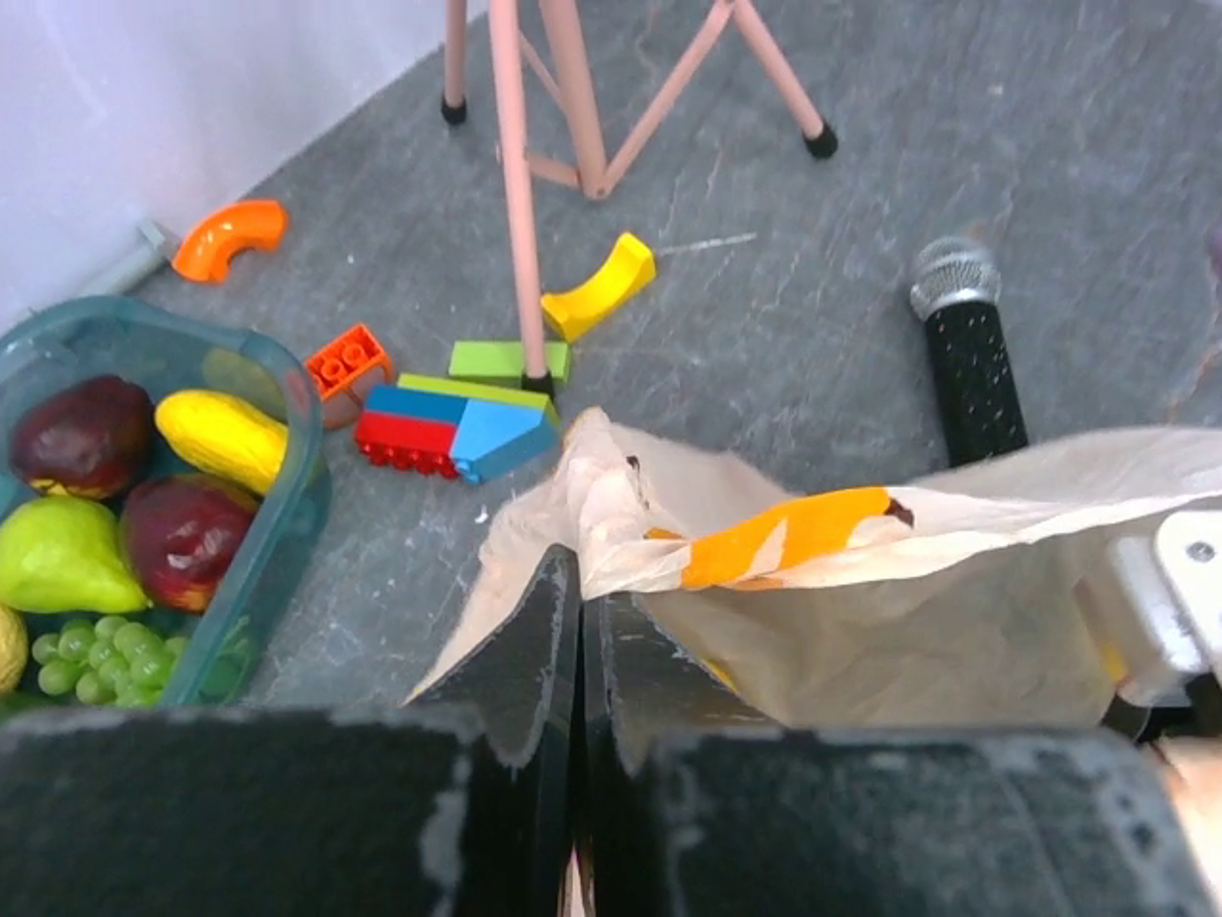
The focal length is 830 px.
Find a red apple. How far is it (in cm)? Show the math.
Position in the image: (191, 511)
Edges: (148, 593), (206, 476)
Size in pixels = √((206 - 148)² + (593 - 476)²) = 131 px
True size ≈ 6.8 cm
Distance from the camera = focal length × true size / size in pixels = 830 × 6.8 / 131 = 43.1 cm
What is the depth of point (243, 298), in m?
0.59
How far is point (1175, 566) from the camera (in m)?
0.21
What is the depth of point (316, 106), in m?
0.64
